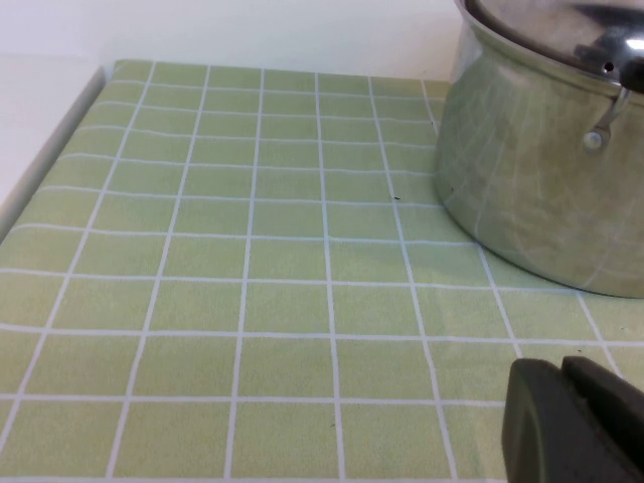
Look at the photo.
How much farther away does the surface at (423, 64) sit than the surface at (274, 213)? Spell it out.
Seventeen centimetres
Depth of the surface at (209, 76) from the viewer? Spell it out.
Fifty-seven centimetres
the depth at the surface at (352, 336)? Spell it out.
Thirty-three centimetres
depth from camera for the surface at (203, 75)
Spell it out.
Fifty-seven centimetres
Which one is closer to the lens, the surface at (76, 275) or the surface at (430, 127), in this image?
The surface at (76, 275)
Straight-line distance, the surface at (209, 76) to the surface at (430, 127)? Spell it out.
Twenty-one centimetres
What is the distance between the surface at (352, 336) and the surface at (274, 213), measured point to point? Spell it out.
Twelve centimetres
How far apart are the surface at (203, 75) and the surface at (76, 275) in real space, point to point? Spell it out.
Twenty-eight centimetres
